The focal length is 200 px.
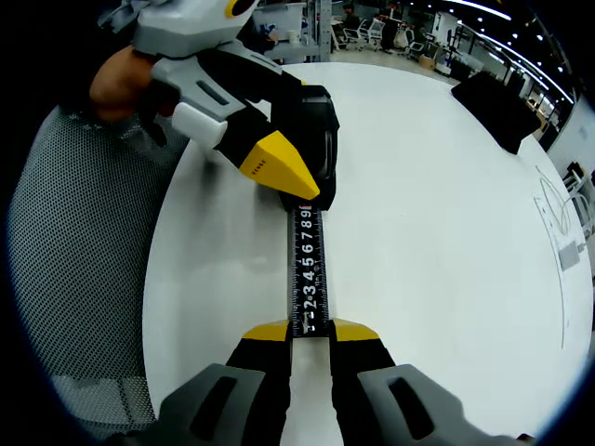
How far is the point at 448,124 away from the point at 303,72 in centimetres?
30.7

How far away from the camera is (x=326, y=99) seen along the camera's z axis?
111 millimetres

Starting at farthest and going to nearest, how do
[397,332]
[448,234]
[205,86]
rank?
[448,234] > [397,332] > [205,86]

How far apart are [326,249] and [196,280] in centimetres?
11.1

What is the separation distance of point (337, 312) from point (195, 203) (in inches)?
6.55

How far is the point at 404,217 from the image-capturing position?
0.16m

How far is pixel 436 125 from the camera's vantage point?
234mm

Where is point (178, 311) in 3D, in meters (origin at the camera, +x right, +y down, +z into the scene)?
(-0.106, 0.070, 0.130)

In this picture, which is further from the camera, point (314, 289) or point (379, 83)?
point (379, 83)

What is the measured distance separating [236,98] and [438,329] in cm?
21.7

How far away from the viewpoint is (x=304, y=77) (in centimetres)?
31.2

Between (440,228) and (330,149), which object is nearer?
(330,149)

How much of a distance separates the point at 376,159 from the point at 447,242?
11.4cm

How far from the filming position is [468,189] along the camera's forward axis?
0.18 m

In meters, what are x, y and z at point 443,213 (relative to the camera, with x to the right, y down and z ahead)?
(0.138, -0.015, 0.162)

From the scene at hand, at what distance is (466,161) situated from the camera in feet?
0.65

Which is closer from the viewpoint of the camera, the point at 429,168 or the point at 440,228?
the point at 440,228

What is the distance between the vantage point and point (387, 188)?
0.579 ft

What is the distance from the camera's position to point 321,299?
12.2 centimetres

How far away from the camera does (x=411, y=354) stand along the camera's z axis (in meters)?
0.11

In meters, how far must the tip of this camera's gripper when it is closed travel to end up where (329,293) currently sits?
0.02

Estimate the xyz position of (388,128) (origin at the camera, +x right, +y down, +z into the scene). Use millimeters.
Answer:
(109, -132, 222)

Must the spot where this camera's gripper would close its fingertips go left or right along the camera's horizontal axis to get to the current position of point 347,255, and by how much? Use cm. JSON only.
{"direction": "right", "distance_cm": 2.8}

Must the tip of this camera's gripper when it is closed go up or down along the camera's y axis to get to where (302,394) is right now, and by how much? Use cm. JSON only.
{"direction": "down", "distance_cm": 5.5}

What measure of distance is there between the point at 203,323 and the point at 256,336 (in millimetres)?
74

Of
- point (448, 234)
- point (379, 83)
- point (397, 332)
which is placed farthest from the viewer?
point (379, 83)

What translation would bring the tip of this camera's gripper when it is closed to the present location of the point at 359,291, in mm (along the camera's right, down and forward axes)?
(35, -16, 10)
